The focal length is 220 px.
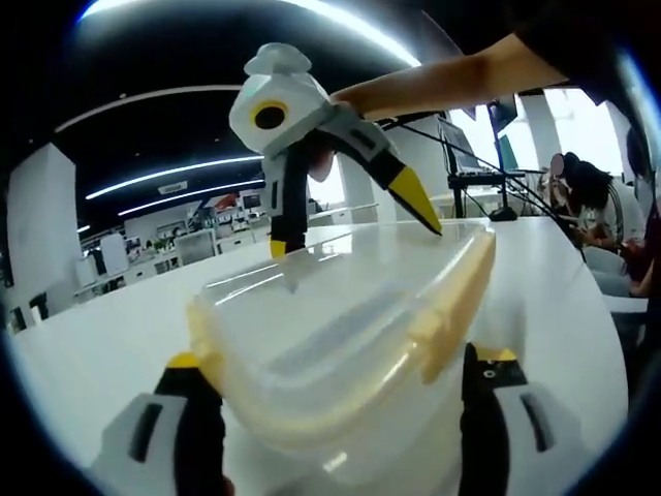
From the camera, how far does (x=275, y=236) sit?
0.199m

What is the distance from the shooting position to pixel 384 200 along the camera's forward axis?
4.434 metres

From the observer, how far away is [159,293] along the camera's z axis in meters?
0.442

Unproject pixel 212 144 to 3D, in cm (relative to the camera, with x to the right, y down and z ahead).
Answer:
(-235.9, -198.5, 337.9)

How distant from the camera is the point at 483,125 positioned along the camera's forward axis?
305.2 centimetres

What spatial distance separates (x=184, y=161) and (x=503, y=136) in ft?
16.677

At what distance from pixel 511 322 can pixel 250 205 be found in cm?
561.3

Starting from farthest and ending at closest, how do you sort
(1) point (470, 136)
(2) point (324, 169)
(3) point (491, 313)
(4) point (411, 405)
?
(1) point (470, 136), (2) point (324, 169), (3) point (491, 313), (4) point (411, 405)

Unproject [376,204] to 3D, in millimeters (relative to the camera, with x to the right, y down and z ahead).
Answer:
(799, -827, 4073)

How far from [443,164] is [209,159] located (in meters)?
5.219

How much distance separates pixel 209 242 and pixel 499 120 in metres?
2.724

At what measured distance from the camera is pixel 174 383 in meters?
0.055

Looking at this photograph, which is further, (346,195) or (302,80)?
(346,195)

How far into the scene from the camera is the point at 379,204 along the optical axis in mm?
4273

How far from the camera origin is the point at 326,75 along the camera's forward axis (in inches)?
97.29

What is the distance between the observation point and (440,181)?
4343 millimetres

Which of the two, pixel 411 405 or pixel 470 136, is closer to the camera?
pixel 411 405
